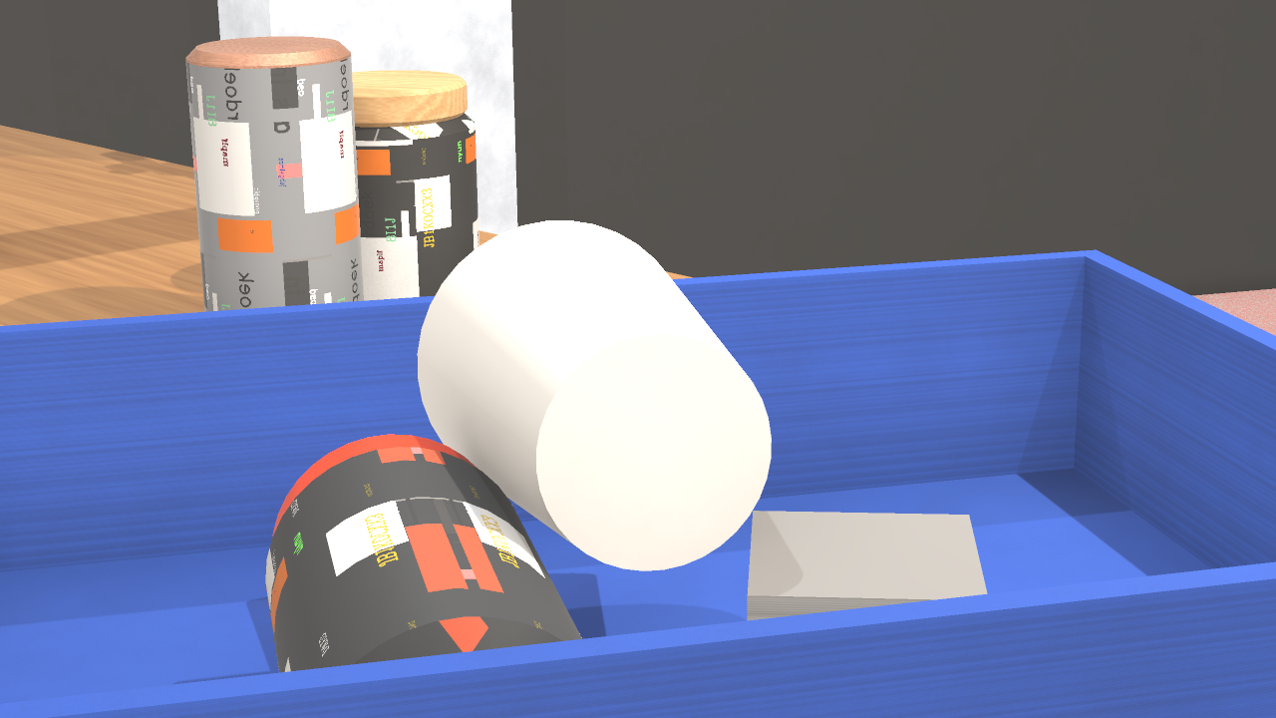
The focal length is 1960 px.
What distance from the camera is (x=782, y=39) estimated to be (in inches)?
127.39

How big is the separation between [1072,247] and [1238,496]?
3010 millimetres

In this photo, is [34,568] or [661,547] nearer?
[661,547]

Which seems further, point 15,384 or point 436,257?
point 436,257

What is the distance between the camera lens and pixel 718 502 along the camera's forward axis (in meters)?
0.444

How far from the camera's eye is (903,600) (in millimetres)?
417

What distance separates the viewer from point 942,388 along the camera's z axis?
628 mm

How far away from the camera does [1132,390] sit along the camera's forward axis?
60.3cm

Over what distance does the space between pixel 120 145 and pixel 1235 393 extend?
2656 millimetres

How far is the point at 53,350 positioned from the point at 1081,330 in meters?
0.320

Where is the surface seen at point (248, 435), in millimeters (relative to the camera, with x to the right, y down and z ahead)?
(-115, 23, 578)

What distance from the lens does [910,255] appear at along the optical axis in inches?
134.05

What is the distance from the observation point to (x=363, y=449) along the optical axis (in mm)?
484

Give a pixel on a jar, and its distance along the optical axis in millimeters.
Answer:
(403, 560), 407 millimeters

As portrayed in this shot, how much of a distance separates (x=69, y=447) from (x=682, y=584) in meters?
0.182

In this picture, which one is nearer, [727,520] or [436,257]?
[727,520]

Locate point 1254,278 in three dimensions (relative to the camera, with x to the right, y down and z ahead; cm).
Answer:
(113.6, -14.8, 360.4)

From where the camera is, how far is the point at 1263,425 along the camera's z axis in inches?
20.90
